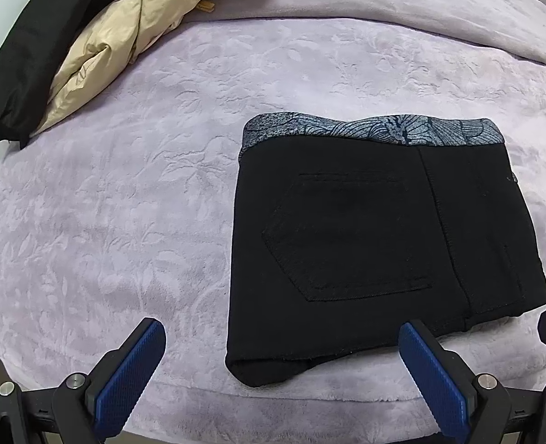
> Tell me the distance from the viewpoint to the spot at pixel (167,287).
24.8 cm
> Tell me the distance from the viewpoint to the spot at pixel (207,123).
31.1 cm
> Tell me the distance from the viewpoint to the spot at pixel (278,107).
30.1 cm
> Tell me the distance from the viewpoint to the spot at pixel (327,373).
20.5 cm
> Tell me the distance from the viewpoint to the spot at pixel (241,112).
30.8 cm
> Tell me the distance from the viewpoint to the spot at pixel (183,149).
30.4 cm
